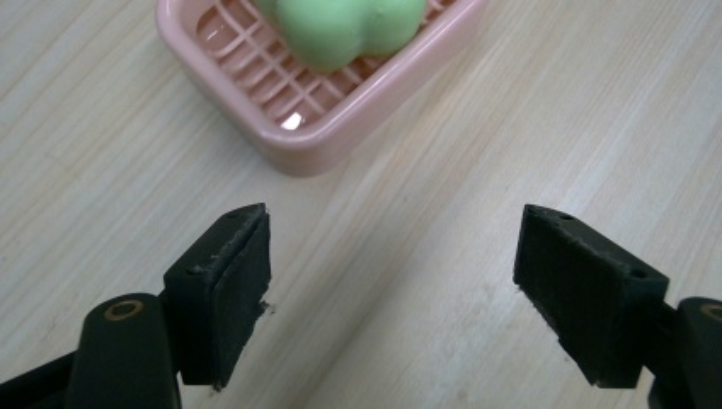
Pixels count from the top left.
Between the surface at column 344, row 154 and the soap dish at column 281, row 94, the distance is 35 mm.
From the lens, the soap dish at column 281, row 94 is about 148 mm away.
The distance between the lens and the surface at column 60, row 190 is 152 mm.
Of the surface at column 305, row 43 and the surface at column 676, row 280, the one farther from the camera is the surface at column 676, row 280.
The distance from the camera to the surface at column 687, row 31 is 182 mm.
